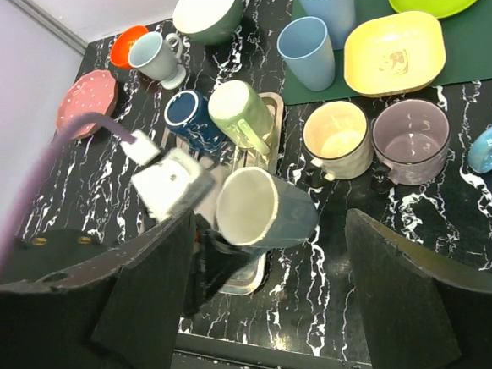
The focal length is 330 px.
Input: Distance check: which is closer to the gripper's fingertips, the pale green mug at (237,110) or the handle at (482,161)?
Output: The handle
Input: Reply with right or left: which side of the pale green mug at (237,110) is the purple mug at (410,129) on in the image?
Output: Right
